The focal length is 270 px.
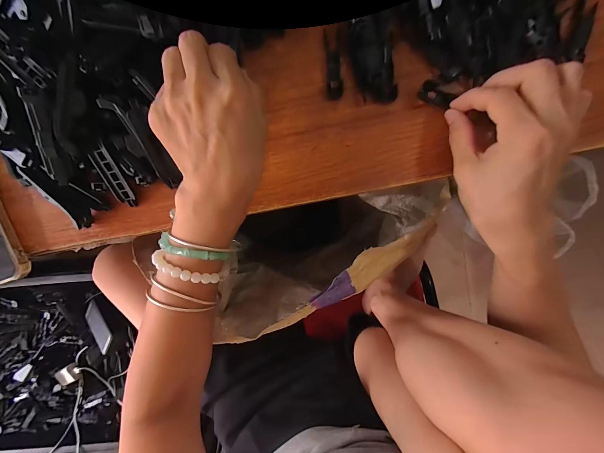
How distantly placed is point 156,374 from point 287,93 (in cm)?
26.1

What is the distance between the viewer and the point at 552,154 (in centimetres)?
17.2

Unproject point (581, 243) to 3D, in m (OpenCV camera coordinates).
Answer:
(1.015, 0.062, 0.974)

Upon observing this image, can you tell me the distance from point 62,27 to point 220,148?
15.3 cm

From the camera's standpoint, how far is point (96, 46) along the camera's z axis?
20.2cm

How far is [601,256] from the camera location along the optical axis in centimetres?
93.0

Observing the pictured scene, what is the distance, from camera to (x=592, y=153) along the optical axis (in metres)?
0.836

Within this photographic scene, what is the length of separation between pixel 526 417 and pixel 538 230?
0.125 m

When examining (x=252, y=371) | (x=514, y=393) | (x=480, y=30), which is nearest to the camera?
(x=514, y=393)

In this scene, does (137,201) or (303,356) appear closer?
(137,201)

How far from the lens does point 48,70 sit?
8.09 inches

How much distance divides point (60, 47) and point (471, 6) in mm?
312

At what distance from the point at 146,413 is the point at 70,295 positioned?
607 millimetres

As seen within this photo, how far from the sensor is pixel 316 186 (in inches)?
9.89

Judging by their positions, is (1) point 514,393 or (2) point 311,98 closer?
(1) point 514,393

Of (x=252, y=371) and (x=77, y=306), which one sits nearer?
(x=252, y=371)

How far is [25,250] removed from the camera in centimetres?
26.9

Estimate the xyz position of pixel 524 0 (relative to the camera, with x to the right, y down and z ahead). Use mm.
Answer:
(170, -173, 205)

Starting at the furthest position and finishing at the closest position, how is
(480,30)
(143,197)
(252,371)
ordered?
(252,371) → (143,197) → (480,30)

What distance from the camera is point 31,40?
0.195 m

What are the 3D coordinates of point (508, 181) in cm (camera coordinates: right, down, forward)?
(13.9, -3.0, 18.1)

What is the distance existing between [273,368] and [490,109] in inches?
14.77

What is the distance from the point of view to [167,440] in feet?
0.659
